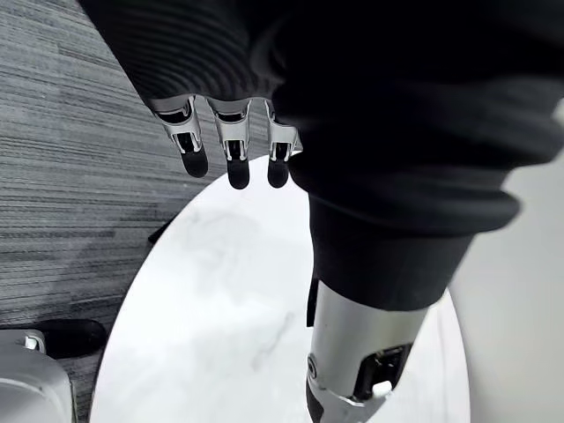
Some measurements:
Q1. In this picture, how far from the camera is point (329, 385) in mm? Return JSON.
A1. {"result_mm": 77}

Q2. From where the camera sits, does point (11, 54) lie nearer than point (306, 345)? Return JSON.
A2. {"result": false}

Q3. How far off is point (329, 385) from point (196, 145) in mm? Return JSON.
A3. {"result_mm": 139}

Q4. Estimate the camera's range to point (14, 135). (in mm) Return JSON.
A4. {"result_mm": 515}

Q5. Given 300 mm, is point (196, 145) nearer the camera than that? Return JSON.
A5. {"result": true}

